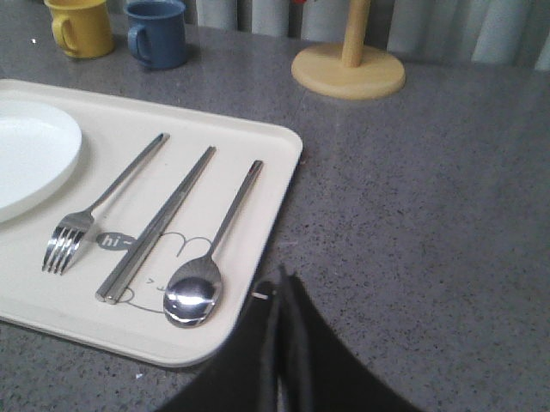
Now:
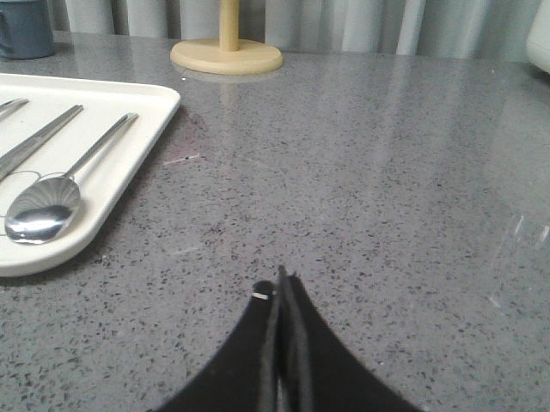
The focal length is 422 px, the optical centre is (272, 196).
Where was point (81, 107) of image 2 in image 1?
[214, 149]
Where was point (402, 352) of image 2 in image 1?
out of view
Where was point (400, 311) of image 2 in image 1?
out of view
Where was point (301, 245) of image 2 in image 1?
[410, 361]
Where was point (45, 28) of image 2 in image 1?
[179, 39]
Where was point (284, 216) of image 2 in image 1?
[397, 320]
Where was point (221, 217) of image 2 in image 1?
[337, 313]
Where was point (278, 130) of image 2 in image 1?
[395, 192]
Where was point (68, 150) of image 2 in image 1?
[206, 207]
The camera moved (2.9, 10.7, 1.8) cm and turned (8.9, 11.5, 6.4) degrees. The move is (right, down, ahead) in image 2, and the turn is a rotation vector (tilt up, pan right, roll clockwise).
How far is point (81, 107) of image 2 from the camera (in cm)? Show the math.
Match in image 1: (214, 149)
Lens distortion: small
Without the rotation = (214, 149) rotated by (-8.9, -11.5, -6.4) degrees = (123, 226)
Parallax in y = 226 − 107 = 119 px
Pixels from centre = 226 − 196 = 30 px
Depth = (focal length × move down − pixels from centre × move ahead) ÷ parallax = (422 × 10.7 − 30 × 1.8) ÷ 119 = (4515.4 − 54) ÷ 119 = 4461.4 ÷ 119 = 37.5 cm
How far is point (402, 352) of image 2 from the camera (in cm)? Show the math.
Match in image 1: out of view, so can't triangulate
Depth ≈ 18.0 cm
